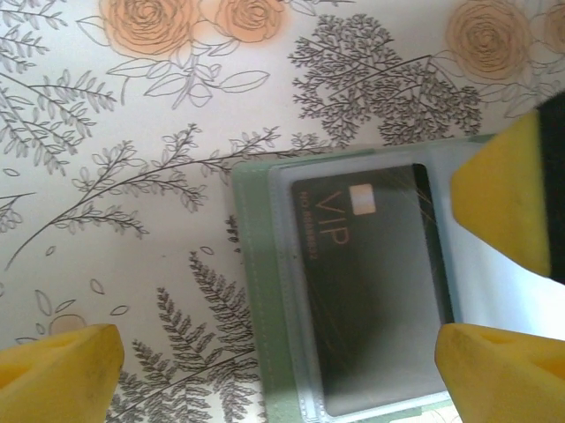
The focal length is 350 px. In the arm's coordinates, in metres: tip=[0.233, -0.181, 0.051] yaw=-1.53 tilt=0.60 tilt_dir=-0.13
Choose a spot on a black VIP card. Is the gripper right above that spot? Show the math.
Black VIP card: at (367, 233)
Going straight down, the gripper lands at: (282, 319)
Gap right in the picture ~ 0.032 m
Gap up in the picture ~ 0.031 m
Picture right, in the arm's axes = (cos(yaw), sin(yaw)) = (cos(-1.53), sin(-1.53)) = (0.041, -0.999)
Picture up, in the arm's axes = (-sin(yaw), cos(yaw)) = (0.999, 0.041)
Move = gap right * picture right + gap up * picture up = 0.032 * (0.041, -0.999) + 0.031 * (0.999, 0.041) = (0.032, -0.031) m
Target = tip + move = (0.233, -0.181) + (0.032, -0.031) = (0.265, -0.212) m
Length of the move = sqrt(0.032**2 + (-0.031)**2) = 0.045 m
Lined up (within 0.02 m)? 0.045 >= 0.02, so no
